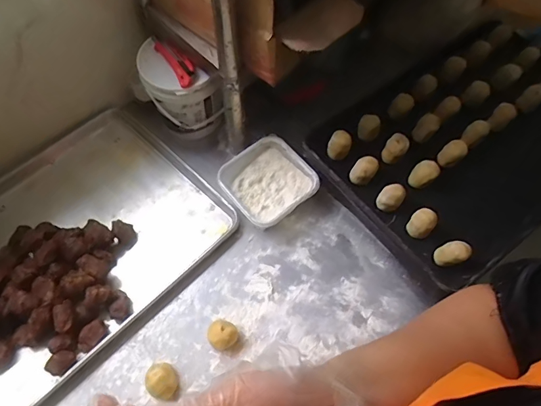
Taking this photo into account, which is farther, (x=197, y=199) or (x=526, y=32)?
(x=526, y=32)

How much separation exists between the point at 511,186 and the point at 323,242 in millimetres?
397

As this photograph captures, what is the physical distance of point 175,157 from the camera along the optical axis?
2.965ft

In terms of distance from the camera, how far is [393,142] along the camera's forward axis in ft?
2.67

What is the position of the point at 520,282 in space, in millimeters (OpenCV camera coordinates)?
(218, 69, 363)

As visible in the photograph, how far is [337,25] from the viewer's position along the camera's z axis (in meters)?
0.65

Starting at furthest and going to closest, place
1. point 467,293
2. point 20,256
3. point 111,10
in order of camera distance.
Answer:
1. point 111,10
2. point 20,256
3. point 467,293

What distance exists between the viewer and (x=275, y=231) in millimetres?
833

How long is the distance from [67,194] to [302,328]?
1.826 ft

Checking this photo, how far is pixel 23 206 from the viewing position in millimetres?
851

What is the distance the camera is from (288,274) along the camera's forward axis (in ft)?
2.60

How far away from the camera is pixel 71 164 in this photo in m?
0.91

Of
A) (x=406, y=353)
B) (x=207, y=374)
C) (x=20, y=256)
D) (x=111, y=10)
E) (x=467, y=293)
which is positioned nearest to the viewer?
(x=406, y=353)

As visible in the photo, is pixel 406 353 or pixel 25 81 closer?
pixel 406 353

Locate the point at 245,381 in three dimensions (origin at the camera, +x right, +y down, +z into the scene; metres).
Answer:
(-0.016, 0.114, 0.264)

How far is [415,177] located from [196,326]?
49.1 cm

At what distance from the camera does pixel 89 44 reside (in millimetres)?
1087

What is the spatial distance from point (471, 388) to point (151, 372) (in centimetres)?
53.4

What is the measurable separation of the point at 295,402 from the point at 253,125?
83.3 centimetres

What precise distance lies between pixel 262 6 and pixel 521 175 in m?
0.61

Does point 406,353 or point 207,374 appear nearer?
point 406,353

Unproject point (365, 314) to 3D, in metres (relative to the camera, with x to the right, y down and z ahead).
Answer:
(0.172, 0.203, 0.757)

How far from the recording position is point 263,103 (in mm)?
976
